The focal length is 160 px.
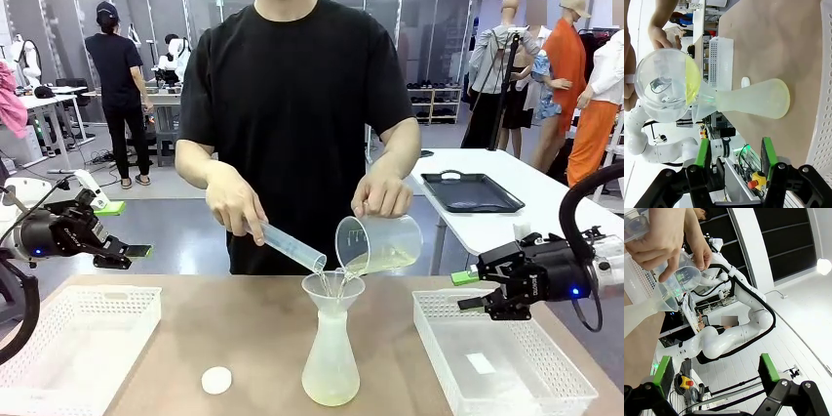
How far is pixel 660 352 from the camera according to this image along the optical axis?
85.6 centimetres

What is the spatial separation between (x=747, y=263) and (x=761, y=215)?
64.18 inches

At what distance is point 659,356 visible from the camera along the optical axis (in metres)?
0.84

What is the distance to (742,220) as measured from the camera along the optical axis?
4043mm

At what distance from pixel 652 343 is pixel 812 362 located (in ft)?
9.56

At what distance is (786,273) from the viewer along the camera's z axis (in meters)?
5.36

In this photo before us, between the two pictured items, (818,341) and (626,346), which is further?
(818,341)

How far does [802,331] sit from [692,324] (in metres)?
2.57

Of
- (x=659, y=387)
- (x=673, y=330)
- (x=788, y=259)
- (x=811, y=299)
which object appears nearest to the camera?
(x=659, y=387)

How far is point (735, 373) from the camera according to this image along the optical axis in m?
3.02

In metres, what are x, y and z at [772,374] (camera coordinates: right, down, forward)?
(0.035, 0.047, 0.111)

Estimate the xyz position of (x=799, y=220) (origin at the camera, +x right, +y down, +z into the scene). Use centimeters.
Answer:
(255.2, -320.0, 445.2)

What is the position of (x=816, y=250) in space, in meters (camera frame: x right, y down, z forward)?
(3.497, -2.391, 5.099)

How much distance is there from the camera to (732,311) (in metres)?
4.78

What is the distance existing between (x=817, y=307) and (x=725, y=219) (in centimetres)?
361.3

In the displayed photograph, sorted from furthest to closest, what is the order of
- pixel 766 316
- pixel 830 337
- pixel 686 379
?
pixel 830 337 → pixel 686 379 → pixel 766 316

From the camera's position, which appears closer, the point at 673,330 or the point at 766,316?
the point at 766,316

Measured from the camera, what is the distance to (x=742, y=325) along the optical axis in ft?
2.99

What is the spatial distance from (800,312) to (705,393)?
3460mm

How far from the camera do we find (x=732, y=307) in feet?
16.30

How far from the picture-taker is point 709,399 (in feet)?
2.98

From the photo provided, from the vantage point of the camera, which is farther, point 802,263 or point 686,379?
point 802,263

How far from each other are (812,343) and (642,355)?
10.798 feet
